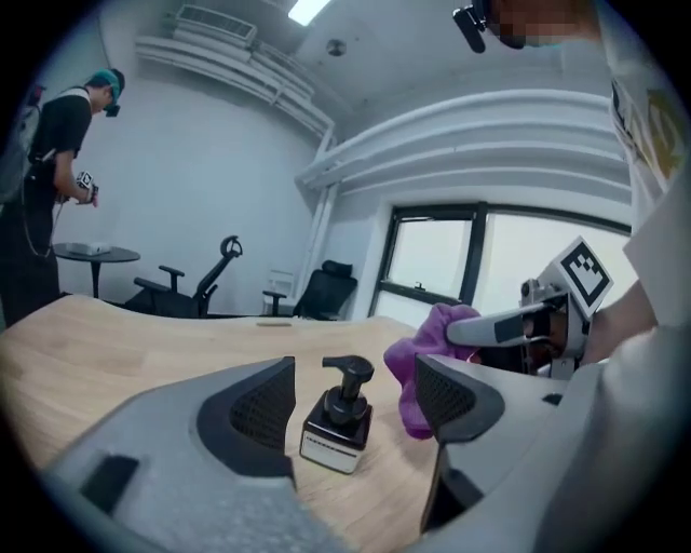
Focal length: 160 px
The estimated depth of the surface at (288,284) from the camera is 2.1 metres.
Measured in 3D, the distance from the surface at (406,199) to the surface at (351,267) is 0.9 metres.
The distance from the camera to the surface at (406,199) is 1.5 metres.
